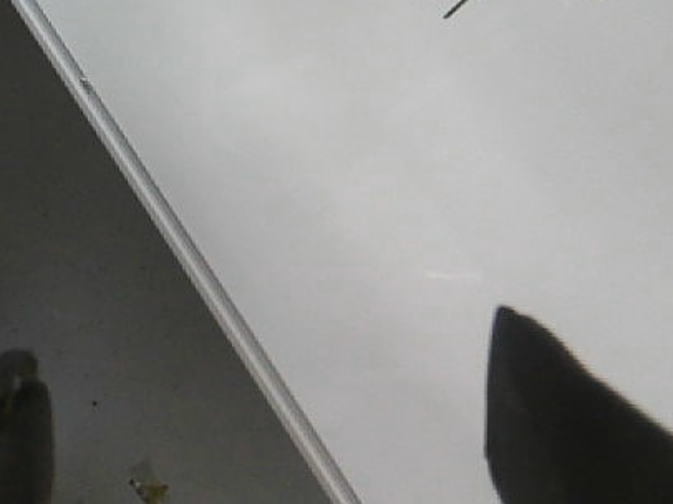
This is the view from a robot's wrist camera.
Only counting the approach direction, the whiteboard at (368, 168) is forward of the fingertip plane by 10 inches.
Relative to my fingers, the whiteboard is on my right.
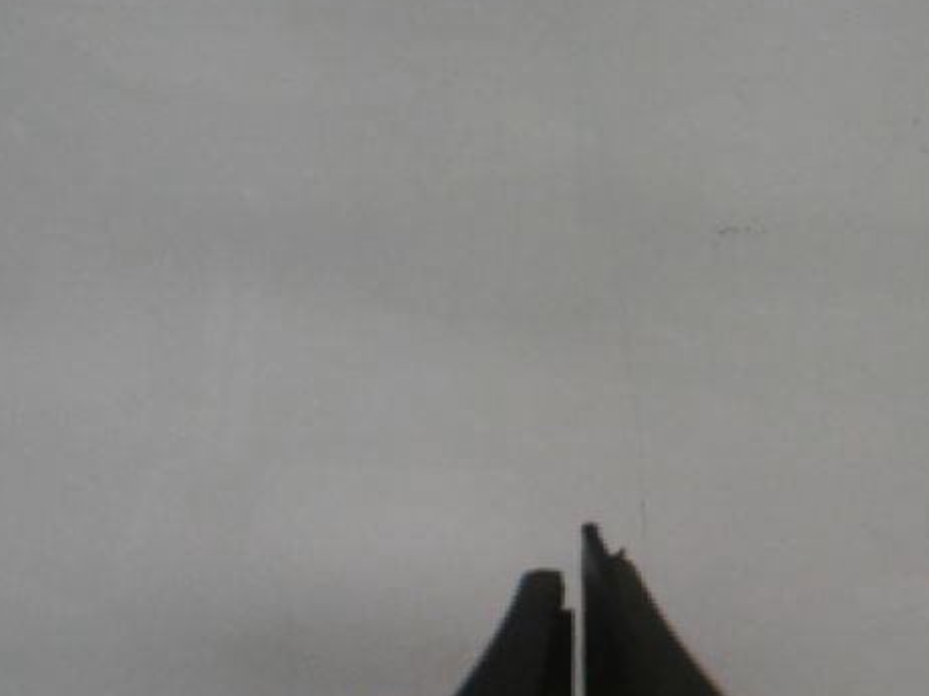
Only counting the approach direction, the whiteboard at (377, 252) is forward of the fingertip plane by 7 inches.
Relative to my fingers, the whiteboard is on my left.
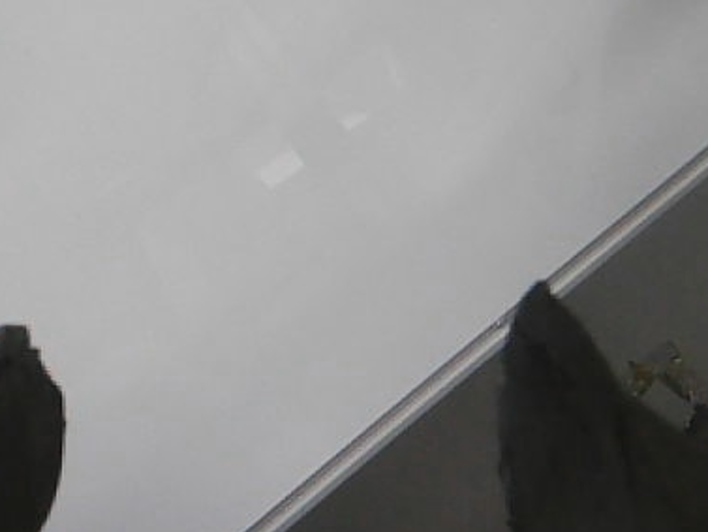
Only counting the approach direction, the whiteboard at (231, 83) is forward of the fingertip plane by 9 inches.
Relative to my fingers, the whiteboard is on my left.
